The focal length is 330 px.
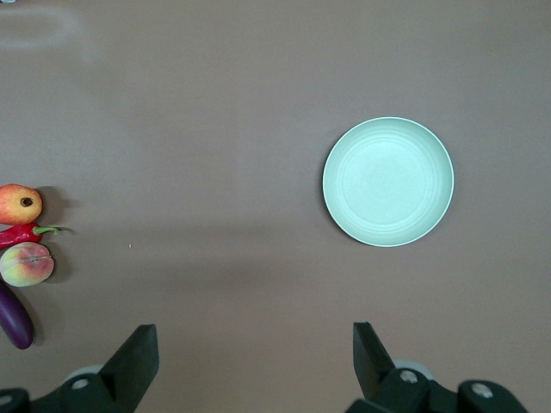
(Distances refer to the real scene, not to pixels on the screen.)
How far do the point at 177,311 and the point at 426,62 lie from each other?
2.116 ft

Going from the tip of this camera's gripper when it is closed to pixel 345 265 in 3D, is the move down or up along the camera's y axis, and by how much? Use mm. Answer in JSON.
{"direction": "down", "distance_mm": 46}

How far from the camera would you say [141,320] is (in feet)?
2.106

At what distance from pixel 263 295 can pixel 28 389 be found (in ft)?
1.688

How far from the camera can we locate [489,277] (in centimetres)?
60.1

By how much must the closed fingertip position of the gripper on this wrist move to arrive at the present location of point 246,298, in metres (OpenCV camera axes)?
(-0.047, 0.112, 0.464)

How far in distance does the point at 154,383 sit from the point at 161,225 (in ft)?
1.028

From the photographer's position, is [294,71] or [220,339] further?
[220,339]

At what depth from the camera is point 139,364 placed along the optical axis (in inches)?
5.08

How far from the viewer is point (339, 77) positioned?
59.0 centimetres

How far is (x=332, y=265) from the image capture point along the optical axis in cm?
61.5

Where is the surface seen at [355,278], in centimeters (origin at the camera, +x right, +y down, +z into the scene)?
(14.3, 13.0, 61.4)

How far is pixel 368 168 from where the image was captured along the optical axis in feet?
1.954

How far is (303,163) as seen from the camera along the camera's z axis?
604 mm

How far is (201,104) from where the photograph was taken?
60.6 cm

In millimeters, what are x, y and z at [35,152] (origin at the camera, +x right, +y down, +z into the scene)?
(-460, -105, 628)

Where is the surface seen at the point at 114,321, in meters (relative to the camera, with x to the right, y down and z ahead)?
(-0.319, 0.221, 0.645)

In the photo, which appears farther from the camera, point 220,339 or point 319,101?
point 220,339

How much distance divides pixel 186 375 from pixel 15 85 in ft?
2.104

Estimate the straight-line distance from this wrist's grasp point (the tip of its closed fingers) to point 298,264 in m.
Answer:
0.459

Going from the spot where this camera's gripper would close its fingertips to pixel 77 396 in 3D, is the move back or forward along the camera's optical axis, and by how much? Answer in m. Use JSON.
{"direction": "back", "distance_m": 0.066}

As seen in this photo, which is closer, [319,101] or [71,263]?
[319,101]

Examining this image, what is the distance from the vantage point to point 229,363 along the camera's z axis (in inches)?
25.16

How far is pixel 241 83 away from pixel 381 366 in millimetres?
570

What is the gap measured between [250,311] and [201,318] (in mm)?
97
